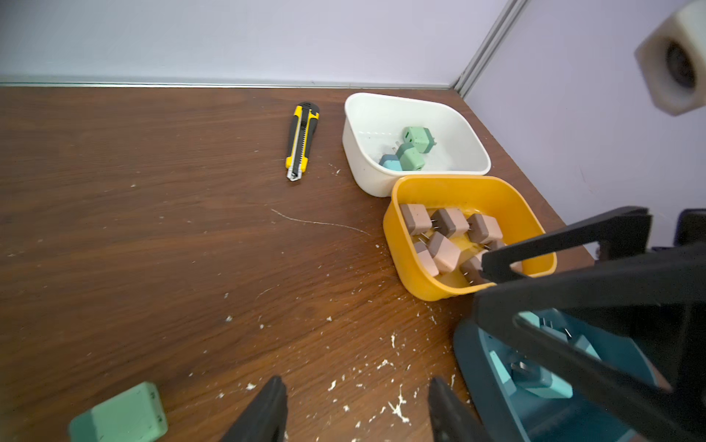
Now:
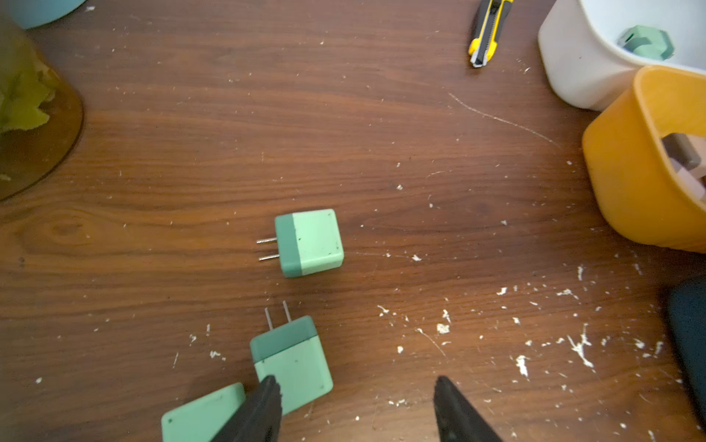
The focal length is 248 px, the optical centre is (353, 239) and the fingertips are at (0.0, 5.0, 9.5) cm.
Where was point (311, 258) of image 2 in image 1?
out of view
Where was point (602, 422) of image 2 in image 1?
out of view
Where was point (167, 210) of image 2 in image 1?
out of view
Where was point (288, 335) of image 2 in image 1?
out of view
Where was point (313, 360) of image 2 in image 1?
out of view
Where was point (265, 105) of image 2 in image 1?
[62, 274]
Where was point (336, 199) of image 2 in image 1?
[160, 356]
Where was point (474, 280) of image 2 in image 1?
[307, 386]
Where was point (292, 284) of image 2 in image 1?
out of view
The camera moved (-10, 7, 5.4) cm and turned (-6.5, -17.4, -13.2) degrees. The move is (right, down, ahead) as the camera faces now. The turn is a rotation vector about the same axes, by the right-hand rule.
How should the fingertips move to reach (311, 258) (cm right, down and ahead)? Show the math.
Same point in image 1: out of view, so can't triangulate
Estimated depth: about 17.6 cm
Right of the camera = (x - centre x) * depth / focal length = (311 - 353) * 17.6 / 248 = -3.0 cm
Down from the camera = (y - centre y) * depth / focal length = (258 - 239) * 17.6 / 248 = 1.3 cm
Offset = (right, down, depth) - fingertips = (-3.0, 1.3, 17.6) - (0.0, 5.0, 9.5) = (-3.0, -3.7, 8.1) cm
Between the fingers? no
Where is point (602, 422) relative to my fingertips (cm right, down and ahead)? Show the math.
Same point in image 1: out of view, so can't triangulate
Estimated depth: about 19.3 cm
Right of the camera: about 19.6 cm
Down from the camera: about 13.3 cm
Offset = (right, down, depth) - fingertips = (19.6, 13.3, 19.3) - (0.0, 5.0, 9.5) = (19.6, 8.3, 9.8) cm
Between the fingers? no
